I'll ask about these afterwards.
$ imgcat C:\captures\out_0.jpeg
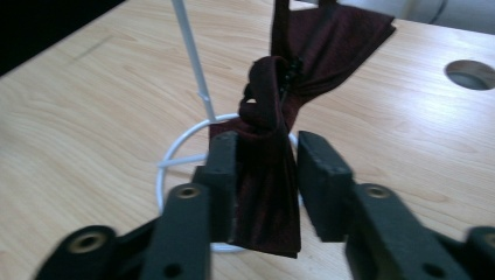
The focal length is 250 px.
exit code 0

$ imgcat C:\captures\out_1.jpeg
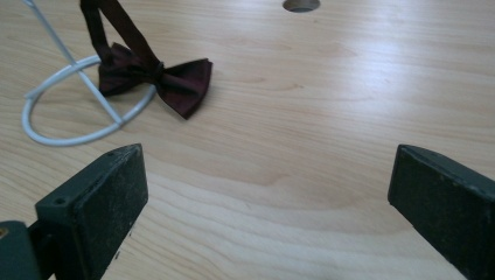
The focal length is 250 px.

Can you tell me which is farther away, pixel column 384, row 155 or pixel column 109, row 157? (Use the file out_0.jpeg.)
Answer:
pixel column 109, row 157
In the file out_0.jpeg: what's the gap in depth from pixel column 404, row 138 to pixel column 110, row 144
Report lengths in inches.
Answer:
1.5 in
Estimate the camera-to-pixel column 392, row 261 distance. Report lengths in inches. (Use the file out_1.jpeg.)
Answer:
5.6 in
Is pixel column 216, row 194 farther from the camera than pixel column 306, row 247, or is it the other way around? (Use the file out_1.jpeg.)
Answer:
pixel column 216, row 194
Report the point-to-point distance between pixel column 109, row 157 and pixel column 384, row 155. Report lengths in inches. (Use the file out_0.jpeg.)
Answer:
10.4 in
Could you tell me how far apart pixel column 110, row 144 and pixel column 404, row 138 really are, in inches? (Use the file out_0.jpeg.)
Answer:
11.5 in
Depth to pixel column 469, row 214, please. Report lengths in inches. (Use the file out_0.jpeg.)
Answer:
7.3 in
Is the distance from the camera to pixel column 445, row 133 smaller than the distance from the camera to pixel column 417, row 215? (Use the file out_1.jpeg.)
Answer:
nope
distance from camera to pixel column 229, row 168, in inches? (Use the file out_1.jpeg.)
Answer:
7.5 in
